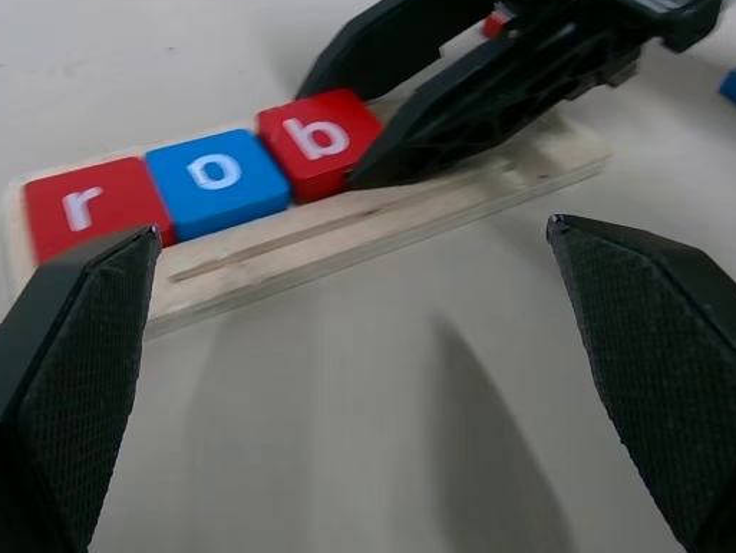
Which horizontal direction must the blue tile itself travel to be centred in the picture?
1: left
2: right
2: right
Down or up in the picture: which way must the red block at (317, 135) go to end up at the pale wooden tray at (213, 273)?
1: down
2: up
1: down
Hey, can you tell me if the blue tile is narrower than 1.6 cm?
1: Yes
2: No
2: No
If the robot picked up the blue tile and carried it over to the pale wooden tray at (213, 273), would it move up or down in the image?
1: up
2: down
2: down
To be centred horizontally in the shot, must the pale wooden tray at (213, 273) move to the right or to the left?
1: right
2: left
1: right
